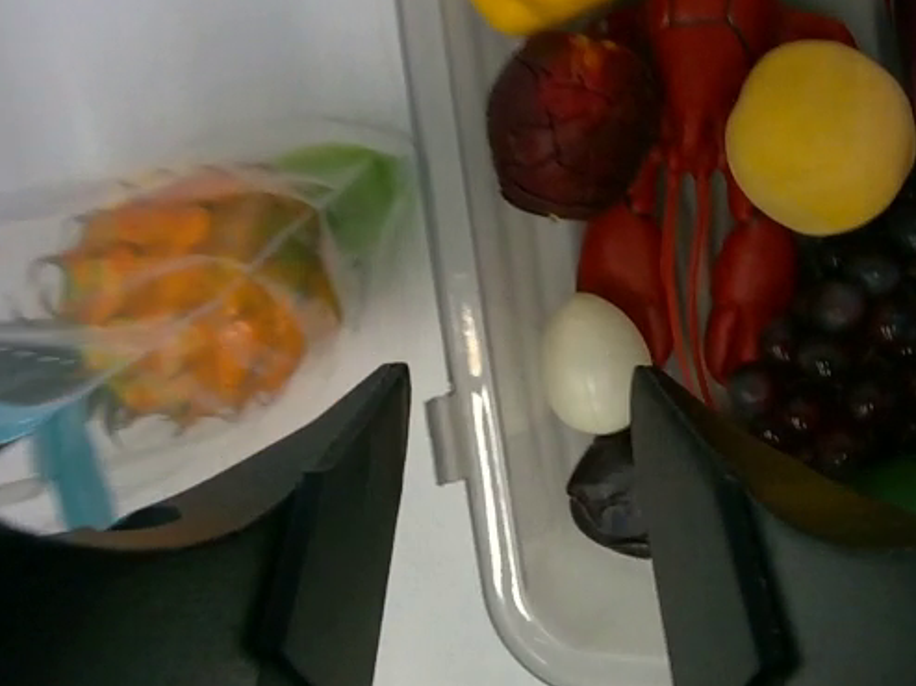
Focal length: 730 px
**Question:** If the robot pushed the yellow fruit located at [822, 141] sideways toward the dark purple cracked-skin toy fruit located at [575, 99], would it push to the right or left, as seen by the camera?
**Answer:** left

**Question:** If someone looks at this photo as it is, which side, right or left, should they search for the yellow fruit located at [822, 141]?
**Answer:** right

